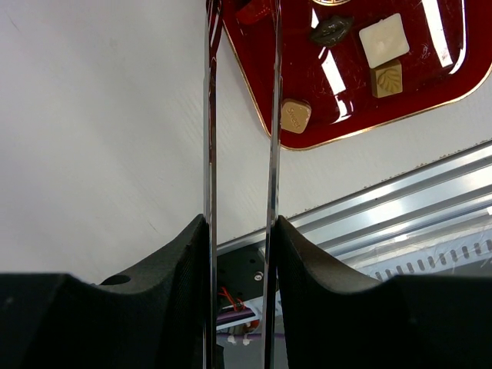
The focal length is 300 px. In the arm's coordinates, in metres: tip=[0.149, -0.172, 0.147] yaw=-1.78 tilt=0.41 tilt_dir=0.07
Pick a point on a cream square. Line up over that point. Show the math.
Cream square: at (383, 38)
Spot straight below the gripper: (259, 134)
Gap right in the picture ≈ 0.084 m
Gap up in the picture ≈ 0.079 m
Picture right, in the arm's axes = (cos(yaw), sin(yaw)) = (cos(-1.78), sin(-1.78)) = (-0.208, -0.978)
Picture up, in the arm's axes = (-sin(yaw), cos(yaw)) = (0.978, -0.208)
Move = gap right × picture right + gap up × picture up = 0.084 × (-0.208, -0.978) + 0.079 × (0.978, -0.208) = (0.060, -0.099) m
New position = tip + move = (0.149, -0.172) + (0.060, -0.099) = (0.209, -0.271) m
Length of the move = √(0.060² + (-0.099)²) = 0.116 m
Lined up before the move (within 0.02 m)? 0.116 ≥ 0.02, so no
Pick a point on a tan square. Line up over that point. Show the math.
Tan square: at (296, 111)
Spot straight below the gripper: (259, 134)
Gap right in the picture ≈ 0.030 m
Gap up in the picture ≈ 0.025 m
Picture right, in the arm's axes = (cos(yaw), sin(yaw)) = (cos(-1.78), sin(-1.78)) = (-0.208, -0.978)
Picture up, in the arm's axes = (-sin(yaw), cos(yaw)) = (0.978, -0.208)
Move = gap right × picture right + gap up × picture up = 0.030 × (-0.208, -0.978) + 0.025 × (0.978, -0.208) = (0.018, -0.035) m
New position = tip + move = (0.149, -0.172) + (0.018, -0.035) = (0.167, -0.207) m
Length of the move = √(0.018² + (-0.035)²) = 0.039 m
Lined up before the move (within 0.02 m)? 0.039 ≥ 0.02, so no
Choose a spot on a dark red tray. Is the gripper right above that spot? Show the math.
Dark red tray: at (443, 72)
Spot straight below the gripper: (259, 134)
Gap right in the picture ≈ 0.139 m
Gap up in the picture ≈ 0.057 m
Picture right, in the arm's axes = (cos(yaw), sin(yaw)) = (cos(-1.78), sin(-1.78)) = (-0.208, -0.978)
Picture up, in the arm's axes = (-sin(yaw), cos(yaw)) = (0.978, -0.208)
Move = gap right × picture right + gap up × picture up = 0.139 × (-0.208, -0.978) + 0.057 × (0.978, -0.208) = (0.027, -0.148) m
New position = tip + move = (0.149, -0.172) + (0.027, -0.148) = (0.176, -0.320) m
Length of the move = √(0.027² + (-0.148)²) = 0.150 m
Lined up (within 0.02 m)? 0.150 ≥ 0.02, so no
